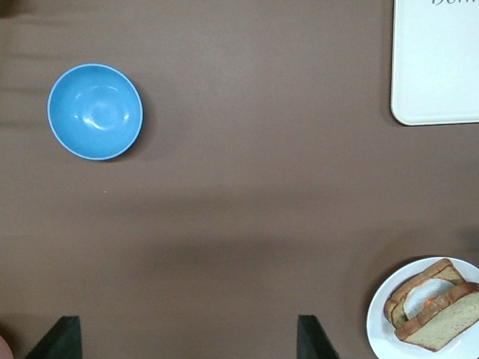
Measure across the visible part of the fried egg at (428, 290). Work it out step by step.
Real size ≈ 7.7 cm
Opposite edges: (404, 309), (442, 280)
Size in the image = √((442 − 404)² + (309 − 280)²) = 48 px
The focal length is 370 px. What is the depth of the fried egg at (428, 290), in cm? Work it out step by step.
Depth = focal length × real size ÷ size in the image = 370 × 7.7 ÷ 48 = 59.4 cm
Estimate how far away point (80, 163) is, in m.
0.58
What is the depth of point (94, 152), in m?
0.56
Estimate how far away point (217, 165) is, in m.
0.59
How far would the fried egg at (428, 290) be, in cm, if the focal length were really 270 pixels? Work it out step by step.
Depth = focal length × real size ÷ size in the image = 270 × 7.7 ÷ 48 = 43.3 cm
